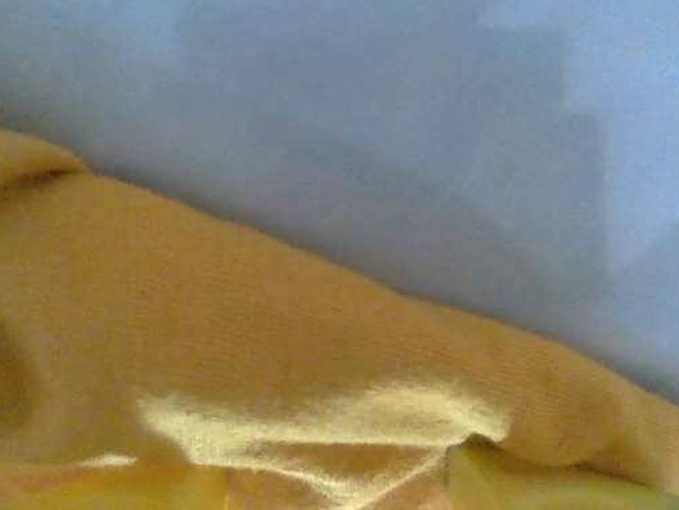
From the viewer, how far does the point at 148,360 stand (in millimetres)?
63

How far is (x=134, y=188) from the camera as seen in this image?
67 millimetres

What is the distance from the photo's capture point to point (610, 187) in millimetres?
65

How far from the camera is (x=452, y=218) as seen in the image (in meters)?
0.069

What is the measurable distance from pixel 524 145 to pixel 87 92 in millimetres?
51

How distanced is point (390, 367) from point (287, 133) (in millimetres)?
31

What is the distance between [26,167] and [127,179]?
12 millimetres

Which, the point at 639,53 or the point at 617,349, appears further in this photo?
the point at 617,349

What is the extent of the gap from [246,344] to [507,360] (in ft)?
0.113

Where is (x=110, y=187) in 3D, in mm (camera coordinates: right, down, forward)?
(-29, -8, 66)

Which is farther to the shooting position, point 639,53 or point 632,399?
point 632,399

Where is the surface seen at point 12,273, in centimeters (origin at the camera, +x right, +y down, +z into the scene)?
(-3.9, 0.2, 6.2)

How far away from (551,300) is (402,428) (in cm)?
2.8

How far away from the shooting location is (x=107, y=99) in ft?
0.201

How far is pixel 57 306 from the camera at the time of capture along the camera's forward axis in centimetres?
6.3

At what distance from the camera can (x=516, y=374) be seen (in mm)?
70

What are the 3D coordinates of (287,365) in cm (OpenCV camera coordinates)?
(-0.6, 1.4, 6.5)

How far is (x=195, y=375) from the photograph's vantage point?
0.208 feet

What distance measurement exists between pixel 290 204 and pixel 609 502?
5.7 centimetres

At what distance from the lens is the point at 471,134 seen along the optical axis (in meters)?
0.062
